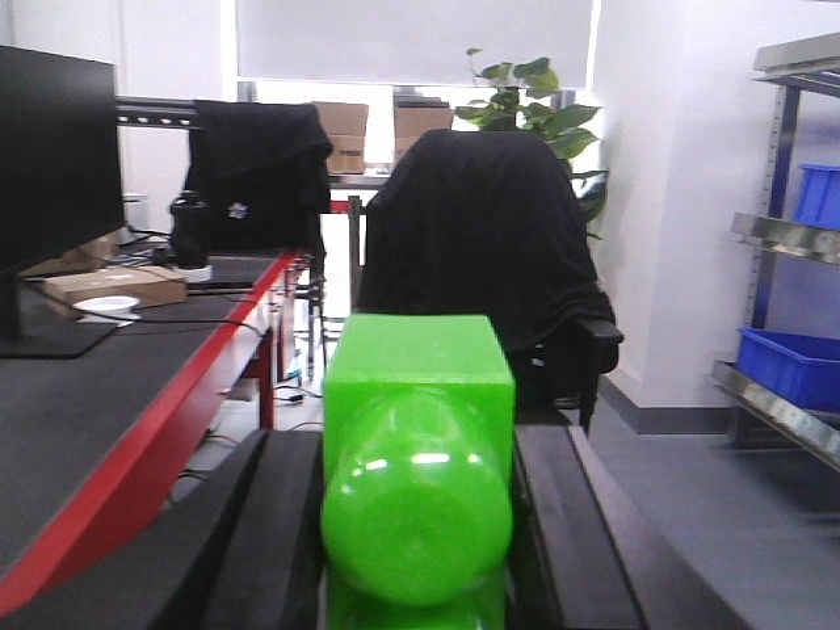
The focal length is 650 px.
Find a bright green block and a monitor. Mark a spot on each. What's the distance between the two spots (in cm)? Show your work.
Bright green block: pixel (418, 387), depth ≈ 9.8 cm
Monitor: pixel (59, 151), depth ≈ 103.9 cm
Offset across the image ≈ 59.9 cm
Depth offset = 103.9 - 9.8 = 94.1 cm
Straight-line distance = √(offset across the image² + depth offset²) = √(59.9² + 94.1²) = 111.5 cm
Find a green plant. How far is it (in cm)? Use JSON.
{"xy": [503, 112], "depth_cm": 268.9}
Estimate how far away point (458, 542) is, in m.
0.084
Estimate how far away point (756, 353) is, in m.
2.119
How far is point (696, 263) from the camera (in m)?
2.326
